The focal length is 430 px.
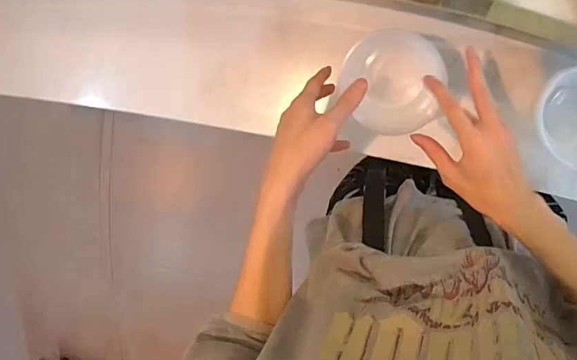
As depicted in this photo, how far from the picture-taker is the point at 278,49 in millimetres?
585

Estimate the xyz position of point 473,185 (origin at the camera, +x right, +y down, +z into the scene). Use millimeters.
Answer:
(177, 4, 385)

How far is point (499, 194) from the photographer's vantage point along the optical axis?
374 mm

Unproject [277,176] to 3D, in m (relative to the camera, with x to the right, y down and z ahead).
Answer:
(-0.011, -0.003, 0.407)

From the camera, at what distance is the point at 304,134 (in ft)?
1.357

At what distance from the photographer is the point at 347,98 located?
41.8cm

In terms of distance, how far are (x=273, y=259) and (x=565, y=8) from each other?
0.423 metres

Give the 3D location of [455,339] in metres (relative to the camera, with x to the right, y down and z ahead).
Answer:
(0.128, 0.128, 0.304)

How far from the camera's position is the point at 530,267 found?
39.4 centimetres

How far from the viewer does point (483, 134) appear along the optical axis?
37.2 centimetres

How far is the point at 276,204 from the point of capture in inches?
15.77

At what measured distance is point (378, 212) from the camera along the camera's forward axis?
18.26 inches

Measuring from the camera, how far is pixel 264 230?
401 mm
